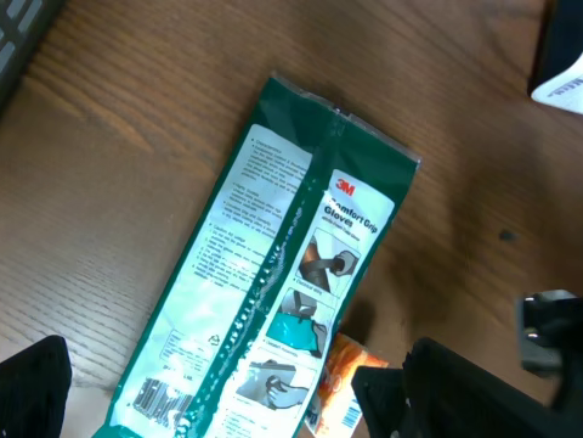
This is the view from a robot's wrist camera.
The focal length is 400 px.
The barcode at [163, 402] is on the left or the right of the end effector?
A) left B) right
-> A)
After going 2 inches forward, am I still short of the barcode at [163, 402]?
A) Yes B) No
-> A)
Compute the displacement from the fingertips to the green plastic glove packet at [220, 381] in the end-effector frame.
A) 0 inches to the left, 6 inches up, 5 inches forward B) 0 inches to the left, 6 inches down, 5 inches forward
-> B)
